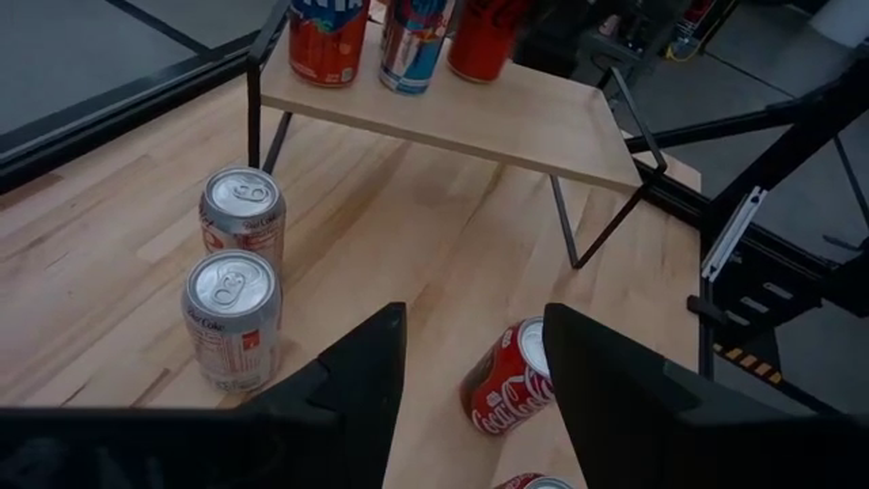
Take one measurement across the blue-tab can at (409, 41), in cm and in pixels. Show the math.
Real span ~ 5.6 cm
Edges: (383, 34), (439, 50)
Span in pixels = sqrt((439 - 383)**2 + (50 - 34)**2) = 58 px
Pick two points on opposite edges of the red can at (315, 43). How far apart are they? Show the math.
Real span ~ 6.4 cm
Edges: (289, 43), (361, 43)
Span in pixels = 361 - 289 = 72 px
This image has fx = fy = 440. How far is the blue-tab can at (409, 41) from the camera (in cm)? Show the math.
Distance = focal length * real span / span in pixels = 440 * 5.6 / 58 = 42.5 cm
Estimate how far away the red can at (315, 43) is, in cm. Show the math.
Distance = focal length * real span / span in pixels = 440 * 6.4 / 72 = 39.1 cm
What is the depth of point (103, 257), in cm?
40.4
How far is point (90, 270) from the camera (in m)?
0.392
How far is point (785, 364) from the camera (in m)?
1.871
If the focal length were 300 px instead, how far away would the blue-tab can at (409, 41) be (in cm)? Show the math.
Distance = focal length * real span / span in pixels = 300 * 5.6 / 58 = 29.0 cm
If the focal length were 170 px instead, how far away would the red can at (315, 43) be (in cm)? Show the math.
Distance = focal length * real span / span in pixels = 170 * 6.4 / 72 = 15.1 cm
